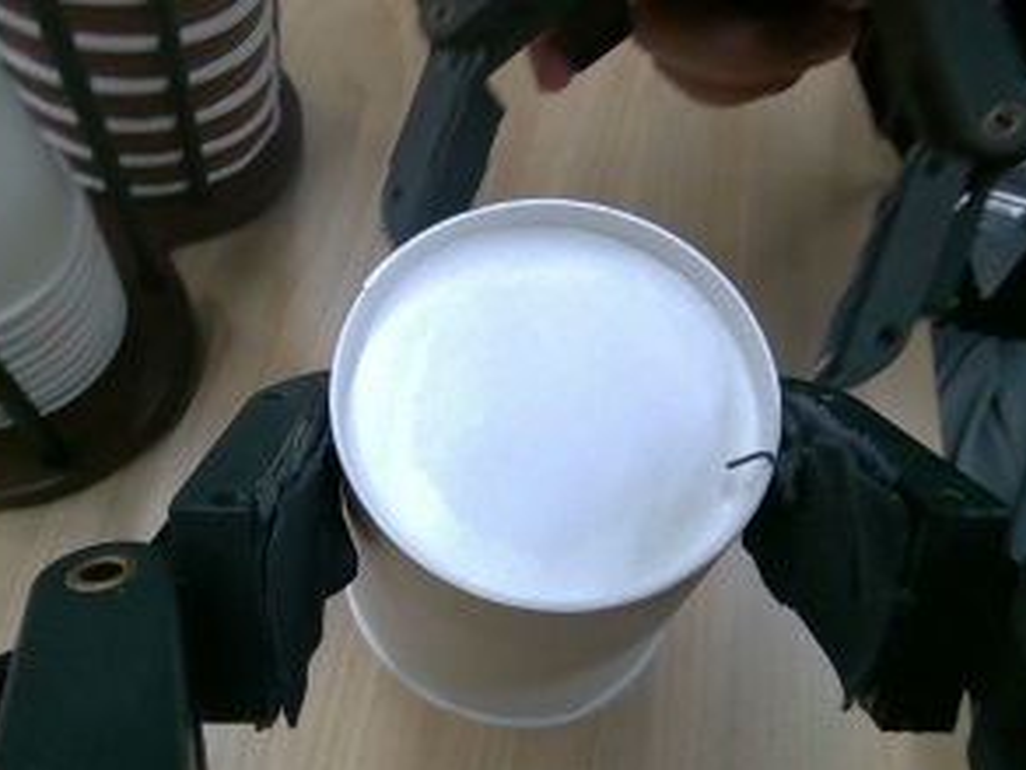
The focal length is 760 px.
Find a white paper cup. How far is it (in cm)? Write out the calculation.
Pixel: (555, 386)
Edges: (344, 462), (768, 462)
Size in pixels = 768 − 344 = 424 px
True size ≈ 4.8 cm
Depth = focal length × true size ÷ size in pixels = 760 × 4.8 ÷ 424 = 8.6 cm
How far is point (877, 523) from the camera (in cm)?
7.4
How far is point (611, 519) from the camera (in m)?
0.08
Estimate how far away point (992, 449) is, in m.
0.28
